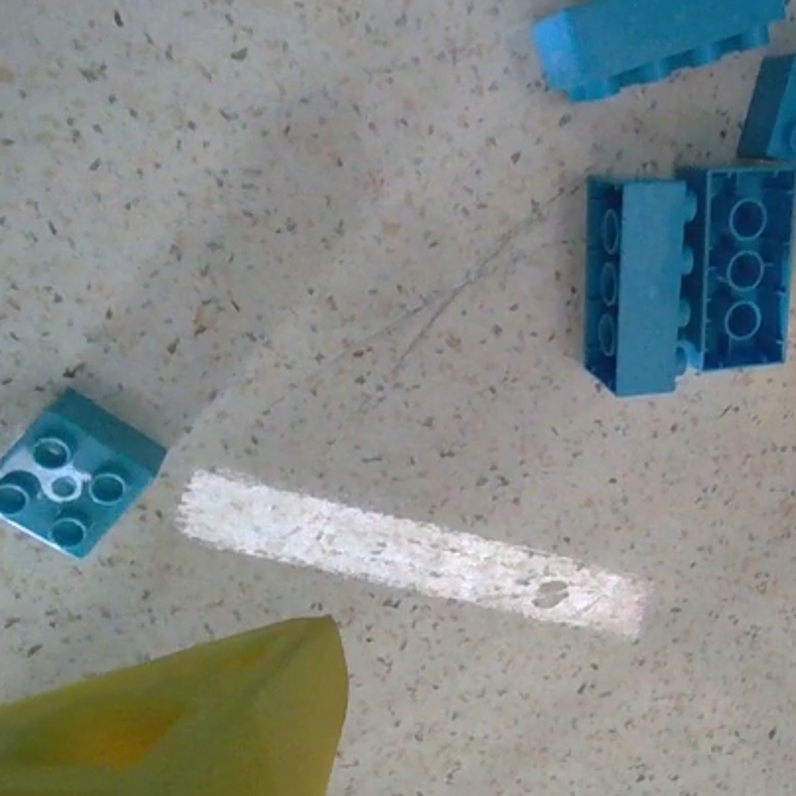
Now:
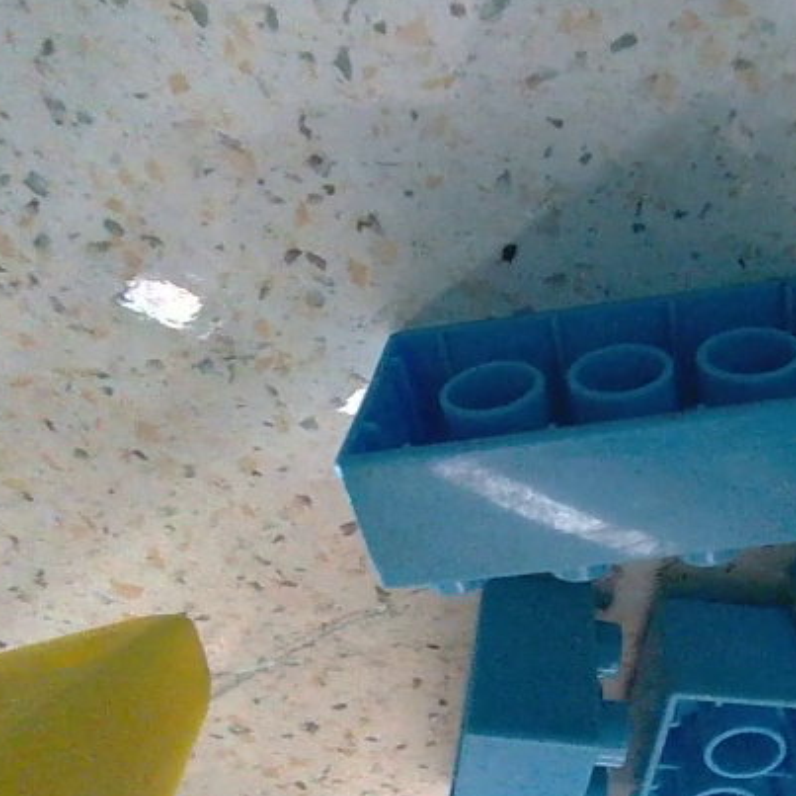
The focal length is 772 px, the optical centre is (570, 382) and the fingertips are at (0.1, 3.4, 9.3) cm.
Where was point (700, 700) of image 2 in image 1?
[721, 173]
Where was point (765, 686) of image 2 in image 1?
[747, 163]
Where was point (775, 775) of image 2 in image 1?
[764, 240]
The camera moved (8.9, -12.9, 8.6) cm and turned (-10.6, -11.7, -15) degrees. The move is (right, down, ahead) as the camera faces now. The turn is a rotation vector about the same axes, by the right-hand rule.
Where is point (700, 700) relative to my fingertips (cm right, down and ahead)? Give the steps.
Match in image 1: (721, 173)
Lens distortion: small
With the camera's turn undone = (721, 173) rotated by (10.6, 11.7, 15) degrees = (988, 66)
Disparity in y = 66 - 700 = -634 px
Pixels from centre = 66 - 382 = -316 px
Depth = (focal length * move down - pixels from centre * move ahead) / disparity = (772 * (-12.9) - (-316) * 8.6) / (-634) = (-9958.8 - (-2717.6)) / (-634) = -7241.2 / (-634) = 11.4 cm
Right of the camera = (x - centre x) * depth / focal length = (700 - 570) * 11.4 / 772 = 1.9 cm
Down from the camera = (y - centre y) * depth / focal length = (700 - 382) * 11.4 / 772 = 4.7 cm
From the fingertips = (right, down, depth) - fingertips = (1.9, 4.7, 11.4) - (0.1, 3.4, 9.3) = (1.8, 1.3, 2.1) cm
Between the fingers? no
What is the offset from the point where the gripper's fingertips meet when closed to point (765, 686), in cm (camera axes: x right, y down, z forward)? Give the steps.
Match in image 1: (747, 163)
Lens distortion: small
With the camera's turn undone = (747, 163) rotated by (10.6, 11.7, 15) degrees = (1023, 60)
Disparity in y = 60 - 686 = -626 px
Pixels from centre = 60 - 382 = -322 px
Depth = (focal length * move down - pixels from centre * move ahead) / disparity = (772 * (-12.9) - (-322) * 8.6) / (-626) = (-9958.8 - (-2769.2)) / (-626) = -7189.6 / (-626) = 11.5 cm
Right of the camera = (x - centre x) * depth / focal length = (765 - 570) * 11.5 / 772 = 2.9 cm
Down from the camera = (y - centre y) * depth / focal length = (686 - 382) * 11.5 / 772 = 4.5 cm
From the fingertips = (right, down, depth) - fingertips = (2.9, 4.5, 11.5) - (0.1, 3.4, 9.3) = (2.8, 1.1, 2.2) cm
Between the fingers? no
